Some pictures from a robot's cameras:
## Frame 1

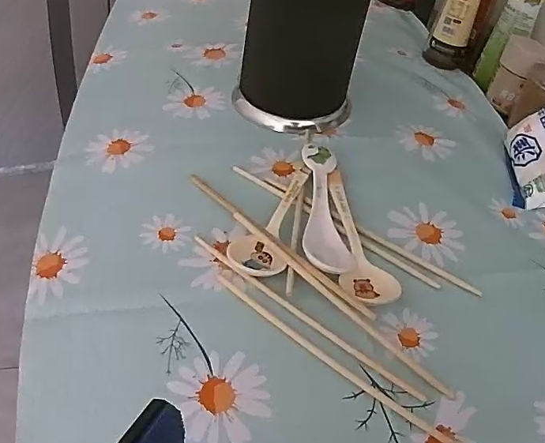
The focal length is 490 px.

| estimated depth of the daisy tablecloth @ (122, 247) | 340 mm. |
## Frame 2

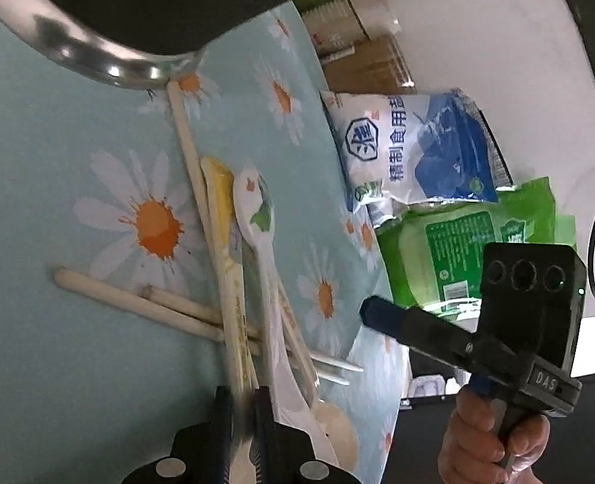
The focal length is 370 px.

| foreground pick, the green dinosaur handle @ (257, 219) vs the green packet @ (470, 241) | The green dinosaur handle. |
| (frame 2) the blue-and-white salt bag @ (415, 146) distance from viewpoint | 329 mm. |
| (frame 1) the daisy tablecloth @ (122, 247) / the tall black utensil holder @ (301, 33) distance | 221 mm. |
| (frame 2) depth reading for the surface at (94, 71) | 97 mm. |
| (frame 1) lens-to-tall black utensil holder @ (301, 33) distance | 389 mm. |
